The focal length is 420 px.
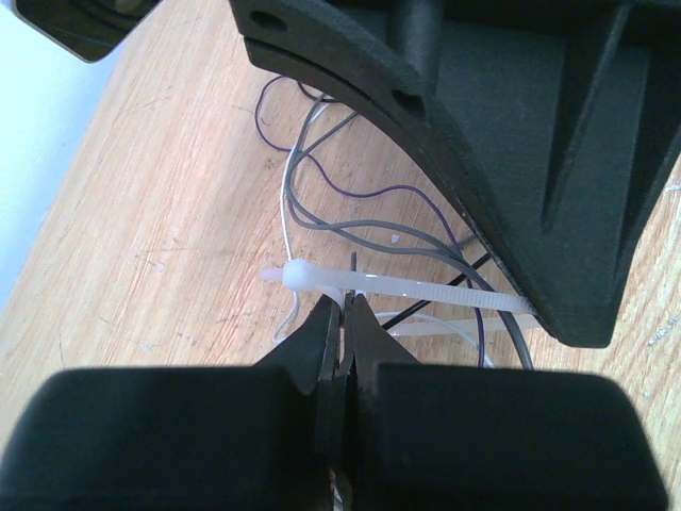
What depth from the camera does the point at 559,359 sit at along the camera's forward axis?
167 mm

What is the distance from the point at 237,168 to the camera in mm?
319

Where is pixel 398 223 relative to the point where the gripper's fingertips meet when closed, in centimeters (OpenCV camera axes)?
(3.8, -3.6, 7.8)

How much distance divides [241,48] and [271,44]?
32.4cm

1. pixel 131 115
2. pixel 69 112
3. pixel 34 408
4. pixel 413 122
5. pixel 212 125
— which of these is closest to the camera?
pixel 34 408

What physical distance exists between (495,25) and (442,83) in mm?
17

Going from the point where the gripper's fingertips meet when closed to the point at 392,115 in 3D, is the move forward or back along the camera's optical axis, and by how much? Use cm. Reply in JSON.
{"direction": "back", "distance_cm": 5.0}

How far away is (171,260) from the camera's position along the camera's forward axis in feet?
1.07

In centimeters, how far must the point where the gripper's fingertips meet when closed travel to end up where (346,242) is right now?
9.6

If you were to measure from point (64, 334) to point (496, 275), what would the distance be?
378mm

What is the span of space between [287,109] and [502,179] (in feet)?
0.81

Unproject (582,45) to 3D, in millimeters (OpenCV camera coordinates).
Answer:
(51, -45, 88)

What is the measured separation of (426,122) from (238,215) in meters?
0.23

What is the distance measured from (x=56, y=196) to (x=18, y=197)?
6.4 centimetres

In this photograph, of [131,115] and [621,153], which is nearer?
[621,153]

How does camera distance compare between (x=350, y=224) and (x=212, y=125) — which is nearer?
(x=350, y=224)

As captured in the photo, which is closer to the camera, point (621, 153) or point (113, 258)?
point (621, 153)

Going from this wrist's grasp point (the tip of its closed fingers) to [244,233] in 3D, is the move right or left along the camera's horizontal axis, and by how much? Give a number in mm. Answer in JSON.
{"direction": "left", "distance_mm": 61}

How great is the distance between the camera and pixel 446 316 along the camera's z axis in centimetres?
19.7

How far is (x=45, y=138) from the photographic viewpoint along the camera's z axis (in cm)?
51.8

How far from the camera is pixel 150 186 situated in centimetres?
38.0

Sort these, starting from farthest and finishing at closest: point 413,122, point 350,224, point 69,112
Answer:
point 69,112 > point 350,224 > point 413,122

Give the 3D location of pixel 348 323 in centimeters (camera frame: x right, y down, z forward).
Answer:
(0.2, 1.8, 11.1)

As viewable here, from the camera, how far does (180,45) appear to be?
44.2 cm

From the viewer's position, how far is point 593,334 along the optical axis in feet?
0.35

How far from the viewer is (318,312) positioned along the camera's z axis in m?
0.12

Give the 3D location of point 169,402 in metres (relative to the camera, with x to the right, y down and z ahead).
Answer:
(-0.014, 0.012, 0.033)
